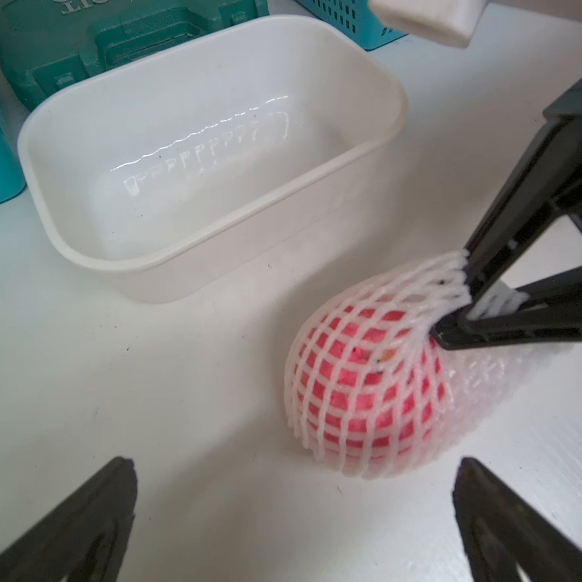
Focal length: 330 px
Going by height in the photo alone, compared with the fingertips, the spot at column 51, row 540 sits lower.
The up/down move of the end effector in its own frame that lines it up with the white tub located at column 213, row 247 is 21 millimetres up.
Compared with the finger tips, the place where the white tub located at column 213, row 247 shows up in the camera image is higher.
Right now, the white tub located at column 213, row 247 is 132 millimetres from the gripper tips.
